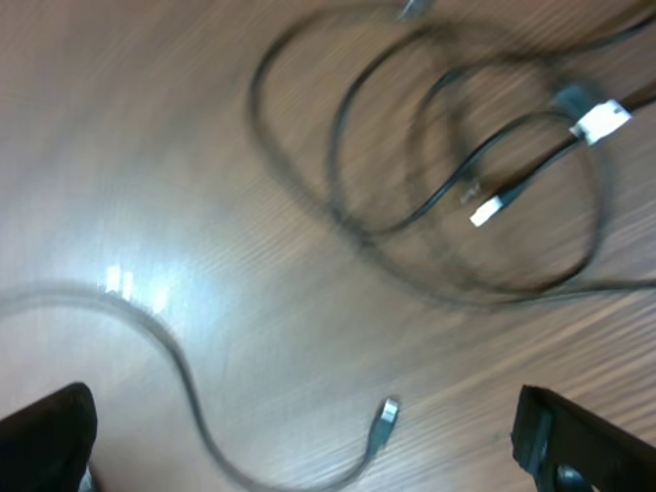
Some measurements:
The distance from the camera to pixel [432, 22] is 22.6 cm.
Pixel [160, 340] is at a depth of 30.7 cm.
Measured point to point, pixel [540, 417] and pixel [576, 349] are 18.2 cm apart.
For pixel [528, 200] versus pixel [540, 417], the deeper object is pixel [528, 200].
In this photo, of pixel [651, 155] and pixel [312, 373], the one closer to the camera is pixel [651, 155].
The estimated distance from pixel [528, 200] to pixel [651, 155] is 5.8 cm.
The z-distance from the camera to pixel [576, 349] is 24.5 cm.
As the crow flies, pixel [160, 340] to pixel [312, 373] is 11.1 cm.
